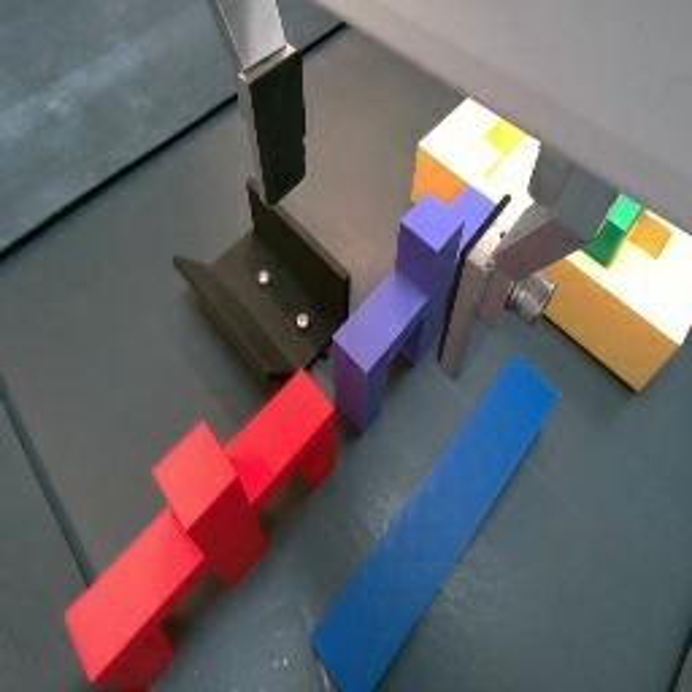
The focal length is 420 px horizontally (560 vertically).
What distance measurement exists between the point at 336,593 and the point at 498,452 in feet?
0.406

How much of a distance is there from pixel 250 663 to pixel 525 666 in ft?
0.544

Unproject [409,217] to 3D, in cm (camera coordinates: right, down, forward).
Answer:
(4.6, -6.2, 27.1)

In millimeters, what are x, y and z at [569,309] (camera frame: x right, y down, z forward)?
(185, -22, 337)

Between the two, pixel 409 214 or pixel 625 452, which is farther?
pixel 625 452

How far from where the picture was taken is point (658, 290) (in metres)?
0.303

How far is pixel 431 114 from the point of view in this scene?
1.583 feet

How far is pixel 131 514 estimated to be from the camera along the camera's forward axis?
29.0 centimetres

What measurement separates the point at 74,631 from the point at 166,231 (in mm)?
279

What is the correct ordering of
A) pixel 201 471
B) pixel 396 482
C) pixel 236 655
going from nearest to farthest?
1. pixel 201 471
2. pixel 236 655
3. pixel 396 482

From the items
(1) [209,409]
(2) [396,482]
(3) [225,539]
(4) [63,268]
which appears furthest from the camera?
(4) [63,268]

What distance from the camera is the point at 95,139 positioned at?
422 mm

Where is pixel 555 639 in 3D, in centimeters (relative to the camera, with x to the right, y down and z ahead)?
(13.4, 13.6, 25.7)

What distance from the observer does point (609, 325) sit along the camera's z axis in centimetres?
31.6

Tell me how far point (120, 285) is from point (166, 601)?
244 millimetres

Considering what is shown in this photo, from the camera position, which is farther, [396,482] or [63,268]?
[63,268]

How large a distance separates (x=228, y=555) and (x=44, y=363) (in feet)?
0.722

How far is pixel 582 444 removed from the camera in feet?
1.022

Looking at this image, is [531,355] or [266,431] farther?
[531,355]

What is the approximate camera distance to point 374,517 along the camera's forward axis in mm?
289

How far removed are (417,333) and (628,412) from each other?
17.2 centimetres

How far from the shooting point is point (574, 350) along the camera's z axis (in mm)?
346

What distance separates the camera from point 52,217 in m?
0.408
